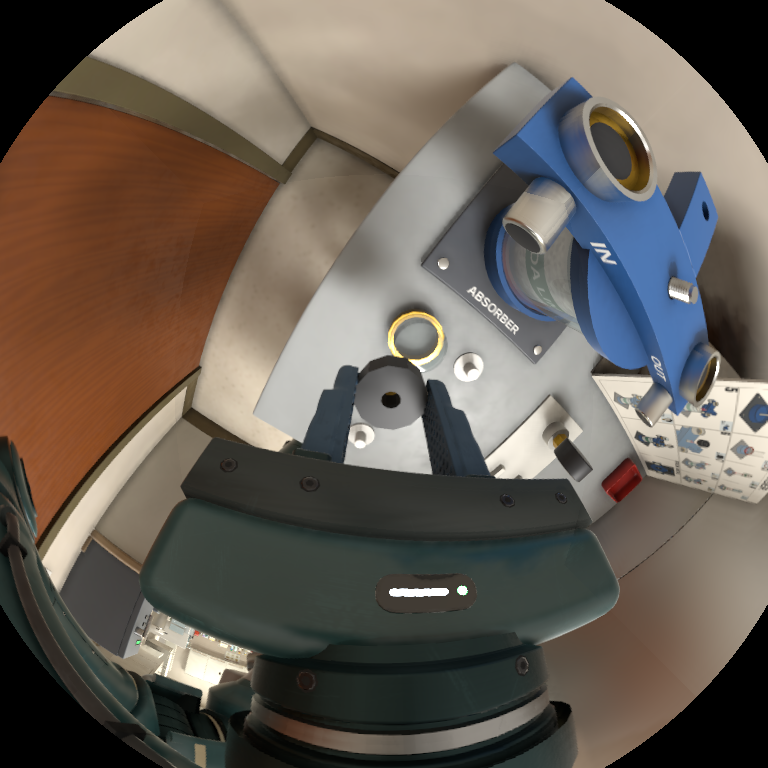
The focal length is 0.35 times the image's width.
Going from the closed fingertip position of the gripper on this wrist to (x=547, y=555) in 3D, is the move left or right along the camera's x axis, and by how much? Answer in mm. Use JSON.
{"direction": "right", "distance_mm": 34}

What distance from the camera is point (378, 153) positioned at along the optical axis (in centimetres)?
60.4

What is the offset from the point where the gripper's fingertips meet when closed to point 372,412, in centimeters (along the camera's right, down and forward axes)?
(-1.0, 1.3, -0.8)

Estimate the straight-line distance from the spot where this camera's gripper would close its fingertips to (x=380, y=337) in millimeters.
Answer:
92

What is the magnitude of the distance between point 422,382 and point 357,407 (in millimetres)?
37

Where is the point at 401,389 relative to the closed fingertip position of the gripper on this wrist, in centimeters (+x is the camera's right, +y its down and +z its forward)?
(0.5, 0.1, -1.5)

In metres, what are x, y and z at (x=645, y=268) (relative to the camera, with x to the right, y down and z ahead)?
(0.107, -0.047, 0.064)

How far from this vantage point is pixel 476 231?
0.18 metres

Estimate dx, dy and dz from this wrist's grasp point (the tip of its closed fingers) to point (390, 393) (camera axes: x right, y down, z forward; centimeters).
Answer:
(0.0, 0.3, 0.5)

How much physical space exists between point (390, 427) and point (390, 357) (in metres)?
0.04

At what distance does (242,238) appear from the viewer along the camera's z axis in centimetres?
80.2

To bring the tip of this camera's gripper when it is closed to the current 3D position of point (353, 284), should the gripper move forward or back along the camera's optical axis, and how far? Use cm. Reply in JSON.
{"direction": "forward", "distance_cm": 5.9}

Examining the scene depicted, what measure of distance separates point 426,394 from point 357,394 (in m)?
0.04

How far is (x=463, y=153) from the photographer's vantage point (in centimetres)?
15.5

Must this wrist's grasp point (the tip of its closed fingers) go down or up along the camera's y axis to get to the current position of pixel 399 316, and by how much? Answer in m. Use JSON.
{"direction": "up", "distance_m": 0.058}

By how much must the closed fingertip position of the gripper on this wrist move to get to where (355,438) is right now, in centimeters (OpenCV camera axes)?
(-3.3, 5.4, 11.8)

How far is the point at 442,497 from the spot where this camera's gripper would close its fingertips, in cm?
9.7

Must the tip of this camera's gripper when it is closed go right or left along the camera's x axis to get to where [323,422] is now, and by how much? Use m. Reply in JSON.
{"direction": "left", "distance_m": 0.026}

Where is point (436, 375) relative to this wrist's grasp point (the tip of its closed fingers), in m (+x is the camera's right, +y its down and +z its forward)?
(0.046, -0.010, 0.099)

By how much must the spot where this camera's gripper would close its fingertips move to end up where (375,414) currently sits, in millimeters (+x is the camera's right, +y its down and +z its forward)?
(-8, 15, -8)
